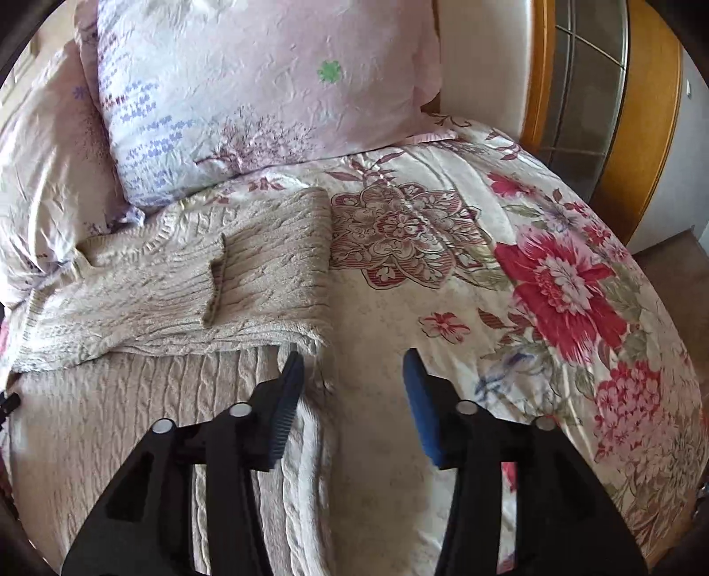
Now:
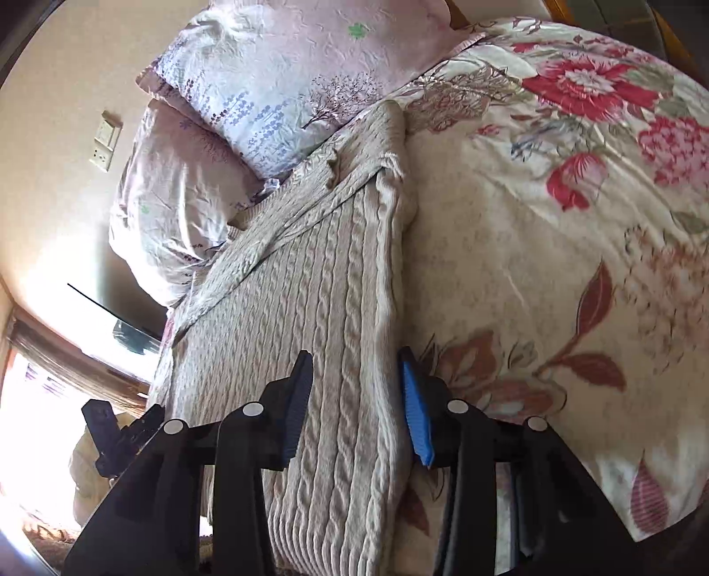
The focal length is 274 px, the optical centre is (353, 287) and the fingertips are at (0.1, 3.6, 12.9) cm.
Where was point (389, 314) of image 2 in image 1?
out of view
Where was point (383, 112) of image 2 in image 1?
[307, 209]
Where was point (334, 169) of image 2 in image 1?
[217, 275]
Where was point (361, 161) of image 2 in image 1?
[260, 300]
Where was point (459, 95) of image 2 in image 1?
[413, 226]
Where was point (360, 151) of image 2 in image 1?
[260, 266]
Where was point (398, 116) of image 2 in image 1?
[325, 226]
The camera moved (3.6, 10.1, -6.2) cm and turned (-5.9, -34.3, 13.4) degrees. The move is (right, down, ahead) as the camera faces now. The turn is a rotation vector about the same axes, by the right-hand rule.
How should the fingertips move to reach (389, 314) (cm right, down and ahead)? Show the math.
In image 1: out of view, so can't triangulate
Depth by eye ≈ 12.2 cm
Right of the camera = (x - centre x) · depth / focal length = (389 - 353) · 12.2 / 274 = 1.6 cm
Down from the camera = (y - centre y) · depth / focal length = (314 - 287) · 12.2 / 274 = 1.2 cm
From the fingertips = (right, down, depth) - fingertips = (1.6, 1.2, 12.2) - (0.1, 3.6, 12.9) = (1.5, -2.4, -0.7) cm
Between the fingers? no
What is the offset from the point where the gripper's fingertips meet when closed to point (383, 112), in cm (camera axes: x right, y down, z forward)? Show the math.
In image 1: (307, 209)
Lens distortion: too large to triangulate
Depth by eye ≈ 24.4 cm
Right of the camera ≈ 3.1 cm
Down from the camera ≈ -18.4 cm
From the fingertips = (right, down, depth) - fingertips = (3.1, -18.4, 24.4) - (0.1, 3.6, 12.9) = (3.0, -22.0, 11.5) cm
Between the fingers? no
